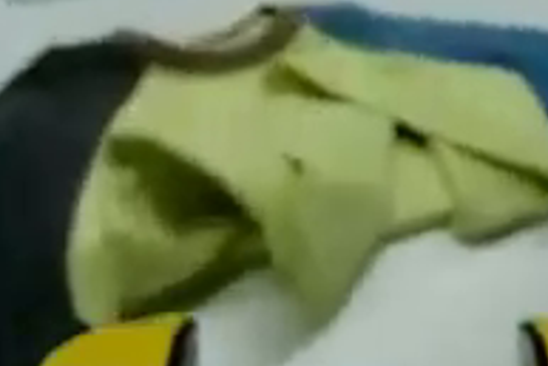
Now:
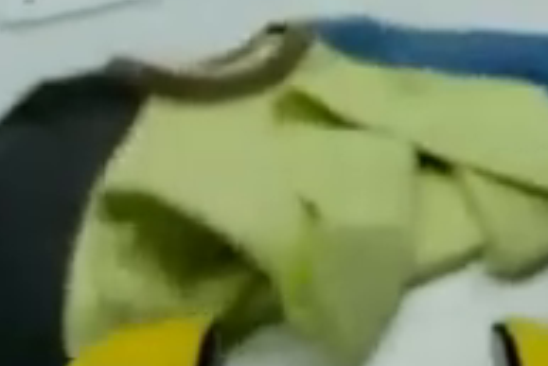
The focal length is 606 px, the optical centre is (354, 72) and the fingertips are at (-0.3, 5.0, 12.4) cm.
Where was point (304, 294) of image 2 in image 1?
[288, 244]
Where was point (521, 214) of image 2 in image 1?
[489, 184]
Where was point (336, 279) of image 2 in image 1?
[319, 232]
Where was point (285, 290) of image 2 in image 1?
[271, 240]
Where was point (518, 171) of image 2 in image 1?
[488, 146]
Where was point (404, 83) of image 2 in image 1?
[387, 64]
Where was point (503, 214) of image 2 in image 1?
[473, 184]
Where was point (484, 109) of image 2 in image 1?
[460, 90]
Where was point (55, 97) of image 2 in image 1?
[61, 65]
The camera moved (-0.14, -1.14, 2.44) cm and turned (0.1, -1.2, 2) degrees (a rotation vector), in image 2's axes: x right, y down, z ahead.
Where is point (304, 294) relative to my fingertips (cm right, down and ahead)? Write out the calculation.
Match in image 1: (288, 244)
Lens distortion: too large to triangulate
Depth by eye ~ 18.8 cm
Right of the camera ~ -1.6 cm
Down from the camera ~ 7.2 cm
From the fingertips = (right, down, depth) - fingertips = (-1.6, 7.2, 18.8) - (-0.3, 5.0, 12.4) = (-1.3, 2.2, 6.4) cm
If I closed now, would that point be between the fingertips? no
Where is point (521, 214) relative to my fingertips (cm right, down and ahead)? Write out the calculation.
Match in image 1: (489, 184)
Lens distortion: too large to triangulate
Depth by eye ~ 27.2 cm
Right of the camera ~ 7.8 cm
Down from the camera ~ 6.7 cm
From the fingertips = (right, down, depth) - fingertips = (7.8, 6.7, 27.2) - (-0.3, 5.0, 12.4) = (8.1, 1.7, 14.8) cm
If I closed now, would that point be between the fingertips? no
